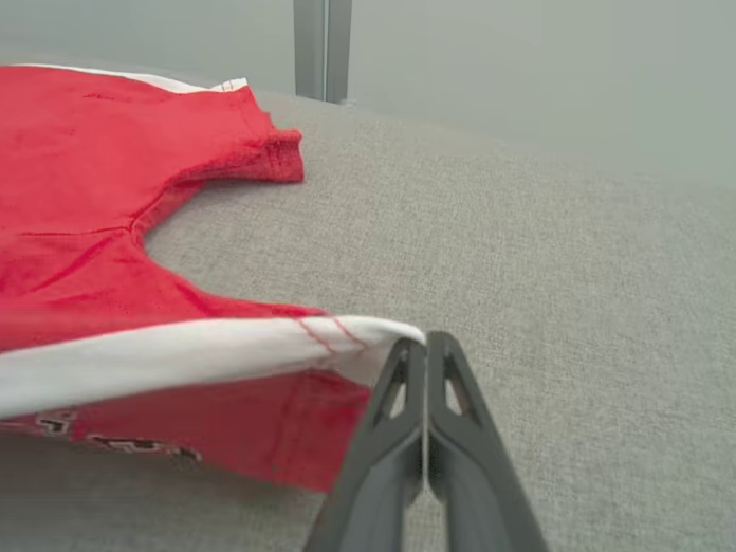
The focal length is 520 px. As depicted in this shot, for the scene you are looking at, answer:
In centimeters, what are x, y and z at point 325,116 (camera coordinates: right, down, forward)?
(-3.1, -11.6, 39.1)

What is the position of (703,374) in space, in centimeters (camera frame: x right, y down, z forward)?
(15.2, 4.5, 22.2)

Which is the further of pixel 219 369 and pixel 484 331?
pixel 484 331

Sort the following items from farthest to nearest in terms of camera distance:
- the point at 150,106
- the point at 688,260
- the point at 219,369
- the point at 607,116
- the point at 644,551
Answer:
the point at 607,116 → the point at 150,106 → the point at 688,260 → the point at 644,551 → the point at 219,369

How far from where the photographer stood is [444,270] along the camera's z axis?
255mm

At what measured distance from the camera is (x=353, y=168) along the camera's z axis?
32.3 centimetres

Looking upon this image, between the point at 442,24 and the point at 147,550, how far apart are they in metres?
0.67

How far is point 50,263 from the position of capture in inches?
8.45

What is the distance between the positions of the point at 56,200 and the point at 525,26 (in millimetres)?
589

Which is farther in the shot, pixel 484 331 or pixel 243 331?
pixel 484 331

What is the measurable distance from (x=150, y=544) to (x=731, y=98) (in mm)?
777

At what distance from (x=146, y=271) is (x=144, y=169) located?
0.253ft

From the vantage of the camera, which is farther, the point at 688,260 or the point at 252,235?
the point at 688,260

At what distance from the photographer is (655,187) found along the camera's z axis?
14.42 inches

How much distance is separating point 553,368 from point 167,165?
212 mm

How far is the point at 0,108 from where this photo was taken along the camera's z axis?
1.001 feet

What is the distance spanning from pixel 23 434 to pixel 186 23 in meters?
0.69

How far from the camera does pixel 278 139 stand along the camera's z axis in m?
0.29

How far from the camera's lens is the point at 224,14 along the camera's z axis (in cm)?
70.9

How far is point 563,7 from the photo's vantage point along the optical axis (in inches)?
24.52

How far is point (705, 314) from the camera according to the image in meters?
0.25

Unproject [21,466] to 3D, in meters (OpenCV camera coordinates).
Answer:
(-0.109, 0.060, 0.166)

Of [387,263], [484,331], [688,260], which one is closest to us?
[484,331]
